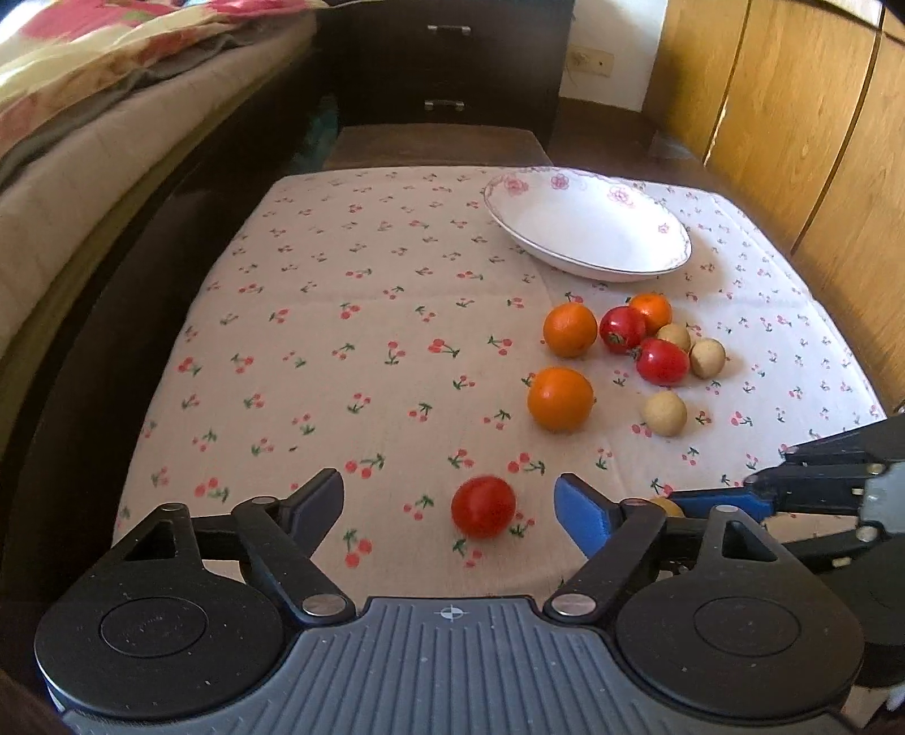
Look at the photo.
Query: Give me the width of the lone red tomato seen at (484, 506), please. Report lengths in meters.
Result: around 0.030 m
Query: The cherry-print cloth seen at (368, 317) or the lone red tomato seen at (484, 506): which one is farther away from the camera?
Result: the cherry-print cloth
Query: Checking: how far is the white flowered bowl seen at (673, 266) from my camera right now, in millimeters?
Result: around 287 mm
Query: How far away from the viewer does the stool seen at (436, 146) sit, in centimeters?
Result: around 48.0 cm
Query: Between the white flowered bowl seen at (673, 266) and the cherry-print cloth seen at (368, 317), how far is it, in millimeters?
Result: around 232 mm
